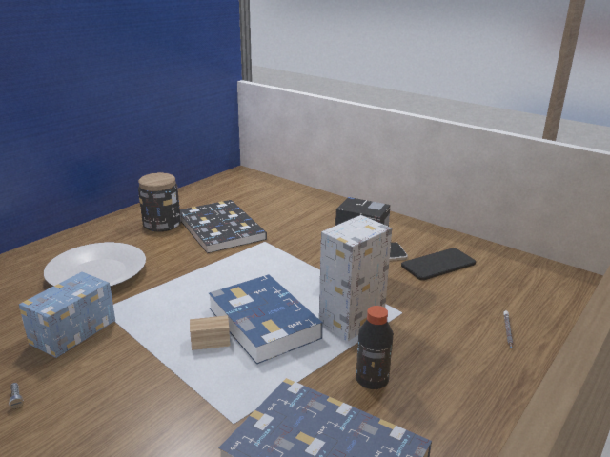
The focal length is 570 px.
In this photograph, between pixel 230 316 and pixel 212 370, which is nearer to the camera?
pixel 212 370

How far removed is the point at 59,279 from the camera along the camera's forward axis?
111.4 centimetres

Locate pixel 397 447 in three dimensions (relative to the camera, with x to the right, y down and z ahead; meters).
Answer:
(0.119, 0.280, 0.719)

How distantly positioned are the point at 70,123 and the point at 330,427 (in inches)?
35.59

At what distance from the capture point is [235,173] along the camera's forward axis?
167.6cm

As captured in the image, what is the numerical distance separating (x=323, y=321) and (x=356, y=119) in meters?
0.618

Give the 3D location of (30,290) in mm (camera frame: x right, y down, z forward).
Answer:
(-524, 119, 1097)

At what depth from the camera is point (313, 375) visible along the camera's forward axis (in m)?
0.885

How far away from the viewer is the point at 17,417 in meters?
0.805

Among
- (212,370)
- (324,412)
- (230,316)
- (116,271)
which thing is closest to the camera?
(324,412)

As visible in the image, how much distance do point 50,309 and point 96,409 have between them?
0.185m

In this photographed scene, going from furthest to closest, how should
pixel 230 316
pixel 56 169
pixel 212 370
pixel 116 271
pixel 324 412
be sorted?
pixel 56 169, pixel 116 271, pixel 230 316, pixel 212 370, pixel 324 412

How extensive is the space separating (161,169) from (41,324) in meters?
0.678

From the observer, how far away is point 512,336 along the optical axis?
0.977 m

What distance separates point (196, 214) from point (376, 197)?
45.8 centimetres

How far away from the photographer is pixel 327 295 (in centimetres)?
96.2

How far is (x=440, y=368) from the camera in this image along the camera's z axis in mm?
900

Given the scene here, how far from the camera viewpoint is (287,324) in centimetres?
94.6

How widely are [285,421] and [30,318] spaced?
0.450 metres

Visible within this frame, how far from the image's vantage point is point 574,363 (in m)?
0.341

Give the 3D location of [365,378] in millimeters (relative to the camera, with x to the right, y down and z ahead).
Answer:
(91, 227, 853)

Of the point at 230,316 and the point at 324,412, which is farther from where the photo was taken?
the point at 230,316
